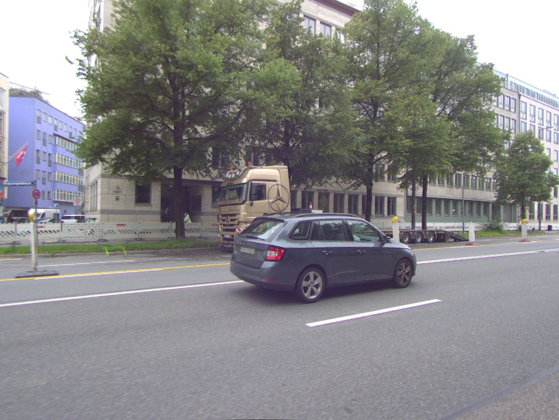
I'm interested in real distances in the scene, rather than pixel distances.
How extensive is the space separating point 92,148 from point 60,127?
4958cm

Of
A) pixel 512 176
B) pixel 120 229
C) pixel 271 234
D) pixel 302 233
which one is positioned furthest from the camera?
pixel 512 176

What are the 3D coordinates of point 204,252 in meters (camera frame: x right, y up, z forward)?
(-1.11, -0.59, 4.98)

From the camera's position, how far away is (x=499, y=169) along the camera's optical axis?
43155 millimetres

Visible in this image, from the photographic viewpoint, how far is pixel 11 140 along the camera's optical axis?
47.7 meters

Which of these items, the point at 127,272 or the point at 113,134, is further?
the point at 113,134

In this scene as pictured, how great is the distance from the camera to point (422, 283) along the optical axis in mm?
7531

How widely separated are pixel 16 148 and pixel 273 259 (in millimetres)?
50567

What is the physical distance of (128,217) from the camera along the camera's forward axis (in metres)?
23.2

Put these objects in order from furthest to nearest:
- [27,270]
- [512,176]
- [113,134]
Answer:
[512,176] → [113,134] → [27,270]

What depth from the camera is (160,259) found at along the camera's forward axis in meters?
11.3

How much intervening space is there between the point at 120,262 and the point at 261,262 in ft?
23.3

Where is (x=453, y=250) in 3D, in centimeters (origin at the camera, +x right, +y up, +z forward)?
(741, -165, 1514)

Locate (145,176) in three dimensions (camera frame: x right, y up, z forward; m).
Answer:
(-7.74, 1.84, 19.40)

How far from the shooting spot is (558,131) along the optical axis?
64194 millimetres

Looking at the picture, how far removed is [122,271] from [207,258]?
4.62m

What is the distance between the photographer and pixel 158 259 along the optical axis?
37.4ft

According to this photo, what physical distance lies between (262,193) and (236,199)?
54.4 inches

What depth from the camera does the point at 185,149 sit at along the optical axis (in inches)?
672

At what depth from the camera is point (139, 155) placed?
19913mm

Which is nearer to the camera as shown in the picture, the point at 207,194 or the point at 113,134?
the point at 113,134

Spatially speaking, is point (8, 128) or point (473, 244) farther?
point (8, 128)

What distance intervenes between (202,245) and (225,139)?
520 inches
